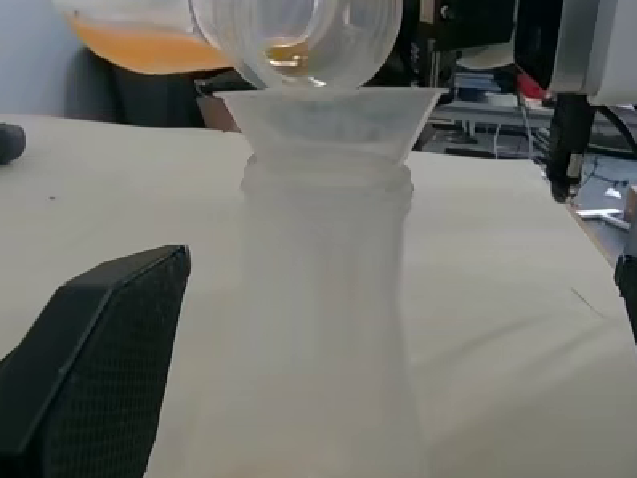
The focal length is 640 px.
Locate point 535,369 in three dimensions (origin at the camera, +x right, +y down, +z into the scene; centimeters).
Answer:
(11.2, 6.8, 32.0)

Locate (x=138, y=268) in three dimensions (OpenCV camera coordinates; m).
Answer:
(-0.024, 0.004, 0.084)

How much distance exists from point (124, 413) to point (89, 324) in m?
0.01

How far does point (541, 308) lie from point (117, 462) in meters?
0.36

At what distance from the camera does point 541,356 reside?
333 millimetres

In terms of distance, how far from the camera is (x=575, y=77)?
17.5 centimetres

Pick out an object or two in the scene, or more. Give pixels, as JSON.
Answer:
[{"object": "funnel", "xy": [328, 121]}, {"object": "bottle", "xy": [315, 390]}]

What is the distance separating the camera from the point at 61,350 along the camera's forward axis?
0.07m

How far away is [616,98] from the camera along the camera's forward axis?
17.7 centimetres

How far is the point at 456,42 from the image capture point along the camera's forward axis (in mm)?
177

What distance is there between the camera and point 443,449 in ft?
0.83

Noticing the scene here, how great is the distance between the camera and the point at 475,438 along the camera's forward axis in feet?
0.86

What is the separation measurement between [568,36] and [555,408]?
0.18 meters

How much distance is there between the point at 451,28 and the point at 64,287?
13.6cm

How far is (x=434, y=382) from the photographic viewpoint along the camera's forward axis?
0.30 meters
